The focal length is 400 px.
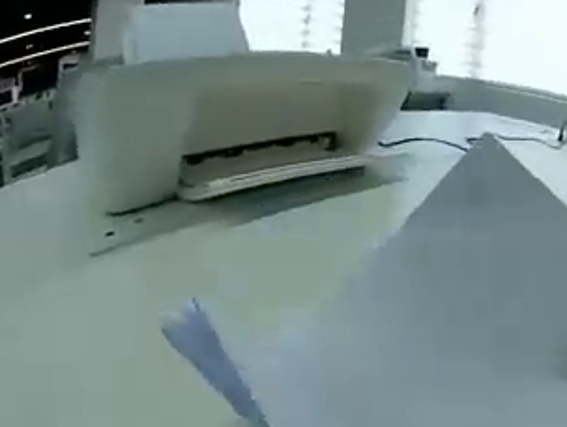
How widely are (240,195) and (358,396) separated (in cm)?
30.2

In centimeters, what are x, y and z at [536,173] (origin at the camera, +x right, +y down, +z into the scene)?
(40.2, -8.4, 54.9)

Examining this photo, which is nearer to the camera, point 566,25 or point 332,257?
point 332,257

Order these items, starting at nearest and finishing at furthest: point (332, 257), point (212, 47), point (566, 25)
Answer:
point (332, 257) → point (212, 47) → point (566, 25)

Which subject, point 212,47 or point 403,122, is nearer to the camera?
point 212,47

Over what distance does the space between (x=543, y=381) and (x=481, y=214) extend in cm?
8.7

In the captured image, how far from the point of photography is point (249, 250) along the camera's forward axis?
29.4 centimetres

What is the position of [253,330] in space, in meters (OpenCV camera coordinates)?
(-0.017, 0.059, 0.199)

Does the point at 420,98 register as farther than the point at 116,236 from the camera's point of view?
Yes

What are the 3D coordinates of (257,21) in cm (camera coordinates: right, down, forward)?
(-42.4, -214.4, 406.4)

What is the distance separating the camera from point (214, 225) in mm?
346

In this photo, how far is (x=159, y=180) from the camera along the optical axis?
0.404 meters

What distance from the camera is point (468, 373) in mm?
147

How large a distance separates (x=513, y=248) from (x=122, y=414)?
7.79 inches

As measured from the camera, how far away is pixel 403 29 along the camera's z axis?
263.0 cm

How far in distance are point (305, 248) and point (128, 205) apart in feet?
0.715

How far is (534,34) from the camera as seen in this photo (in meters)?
1.909

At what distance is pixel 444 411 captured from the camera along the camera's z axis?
0.132m

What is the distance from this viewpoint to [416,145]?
70.1cm

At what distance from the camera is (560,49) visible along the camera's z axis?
5.891 feet

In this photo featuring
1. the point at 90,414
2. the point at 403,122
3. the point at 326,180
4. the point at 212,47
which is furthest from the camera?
the point at 403,122

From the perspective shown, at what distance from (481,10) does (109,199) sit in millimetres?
2636

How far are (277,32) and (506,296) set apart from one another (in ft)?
13.619
